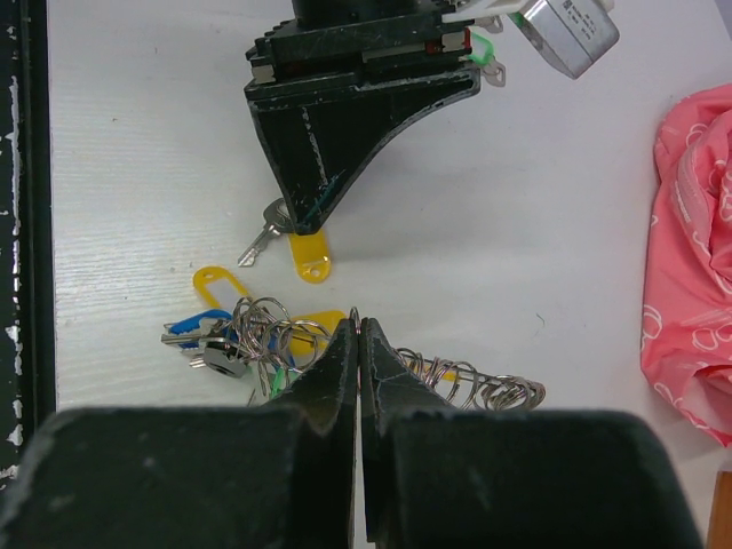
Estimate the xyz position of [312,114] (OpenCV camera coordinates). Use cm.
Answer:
(-2.4, -7.2, 19.8)

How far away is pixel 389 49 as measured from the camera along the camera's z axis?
0.607 ft

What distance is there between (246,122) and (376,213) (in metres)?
0.104

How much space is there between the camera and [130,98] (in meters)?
0.271

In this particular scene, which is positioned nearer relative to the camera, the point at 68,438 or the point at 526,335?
the point at 68,438

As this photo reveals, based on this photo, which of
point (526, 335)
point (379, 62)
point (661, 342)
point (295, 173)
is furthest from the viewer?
point (661, 342)

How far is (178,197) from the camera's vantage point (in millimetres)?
264

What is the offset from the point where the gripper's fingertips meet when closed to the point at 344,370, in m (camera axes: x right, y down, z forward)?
(-0.003, 0.004, -0.053)

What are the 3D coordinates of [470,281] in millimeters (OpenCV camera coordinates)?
(74, 4, 316)

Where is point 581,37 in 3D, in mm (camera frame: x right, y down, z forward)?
(91, -101, 187)

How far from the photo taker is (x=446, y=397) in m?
0.286

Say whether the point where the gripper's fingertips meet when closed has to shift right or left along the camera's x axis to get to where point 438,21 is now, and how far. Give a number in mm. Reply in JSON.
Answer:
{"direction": "right", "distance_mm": 31}

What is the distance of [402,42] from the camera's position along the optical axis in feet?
0.585

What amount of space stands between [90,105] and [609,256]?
15.29 inches

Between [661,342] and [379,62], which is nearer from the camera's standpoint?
[379,62]

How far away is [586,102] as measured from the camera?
1.345 ft

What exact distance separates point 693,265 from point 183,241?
1.275 feet

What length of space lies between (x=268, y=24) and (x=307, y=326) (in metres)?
0.220

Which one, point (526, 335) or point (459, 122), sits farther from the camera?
point (459, 122)

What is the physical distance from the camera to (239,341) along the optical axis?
8.71 inches

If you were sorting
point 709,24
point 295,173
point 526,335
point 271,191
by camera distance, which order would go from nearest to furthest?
point 295,173 → point 271,191 → point 526,335 → point 709,24

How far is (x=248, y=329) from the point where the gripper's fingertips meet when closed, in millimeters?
93

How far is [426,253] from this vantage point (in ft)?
1.018

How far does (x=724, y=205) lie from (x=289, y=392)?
0.417 m

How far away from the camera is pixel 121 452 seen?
32 mm

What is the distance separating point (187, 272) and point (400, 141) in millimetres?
177

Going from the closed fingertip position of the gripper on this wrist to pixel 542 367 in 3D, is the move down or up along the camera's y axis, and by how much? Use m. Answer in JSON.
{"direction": "down", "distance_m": 0.049}
